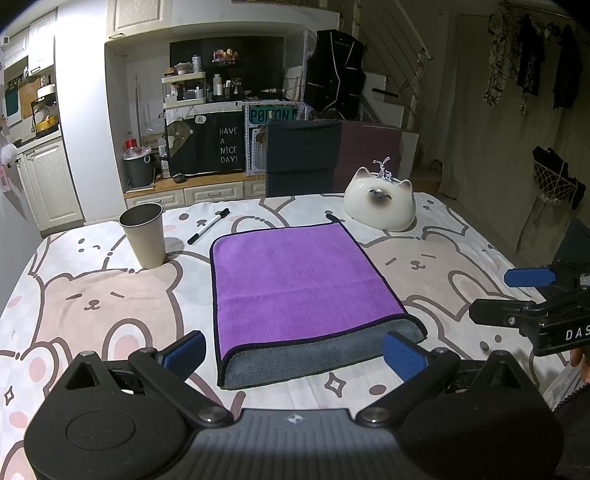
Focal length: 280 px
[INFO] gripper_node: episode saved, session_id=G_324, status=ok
1. Let me know the depth of the spot at (350, 121). No need to be exact. Reply in plain English.
The distance between the lens and the spot at (350, 121) is 182 centimetres.
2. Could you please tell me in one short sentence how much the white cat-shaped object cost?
I'm afraid I can't tell its price from a photo.
3. What's the camera depth reading for the purple towel seen at (295, 277)? No need to be exact. Reply in plain English.
The distance from the camera to the purple towel seen at (295, 277) is 47 centimetres.
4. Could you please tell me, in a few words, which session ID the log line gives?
The session ID is G_324.
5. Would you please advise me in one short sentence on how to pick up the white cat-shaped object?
Please grip it gently around its rounded body and lift it slowly, as it may be fragile.
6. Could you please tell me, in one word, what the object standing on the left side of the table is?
Cup
